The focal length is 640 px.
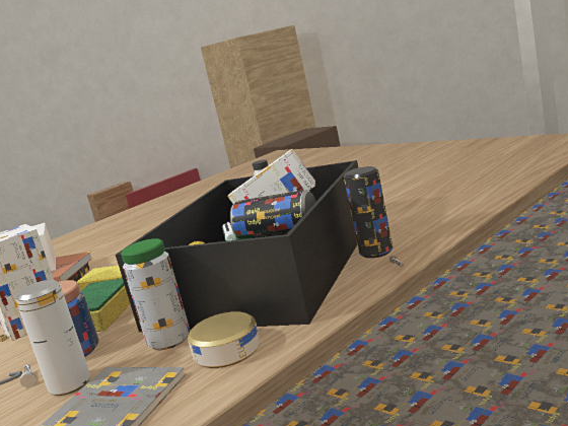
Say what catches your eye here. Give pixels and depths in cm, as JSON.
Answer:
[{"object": "can", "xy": [223, 340], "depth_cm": 73.8}]

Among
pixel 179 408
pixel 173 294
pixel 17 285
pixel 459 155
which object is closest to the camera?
pixel 179 408

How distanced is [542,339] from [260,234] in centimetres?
141.6

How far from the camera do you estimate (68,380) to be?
2.496ft

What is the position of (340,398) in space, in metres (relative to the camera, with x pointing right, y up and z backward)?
(0.172, -0.566, -1.953)

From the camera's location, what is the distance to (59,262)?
3.938 feet

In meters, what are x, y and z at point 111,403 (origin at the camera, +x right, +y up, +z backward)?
(-0.192, -0.211, -0.703)

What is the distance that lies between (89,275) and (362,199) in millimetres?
505

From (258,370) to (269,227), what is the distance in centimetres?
26.9

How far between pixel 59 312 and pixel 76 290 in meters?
0.109

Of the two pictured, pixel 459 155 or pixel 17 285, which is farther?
pixel 459 155

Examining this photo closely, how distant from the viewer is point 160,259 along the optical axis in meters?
0.805

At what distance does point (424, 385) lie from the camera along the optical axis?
192.0cm

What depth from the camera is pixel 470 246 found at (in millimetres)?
995

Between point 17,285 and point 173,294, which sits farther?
point 17,285

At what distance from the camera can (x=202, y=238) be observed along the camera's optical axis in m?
1.093

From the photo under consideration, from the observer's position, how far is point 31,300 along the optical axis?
73.1 centimetres

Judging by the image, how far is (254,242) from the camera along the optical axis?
0.797m
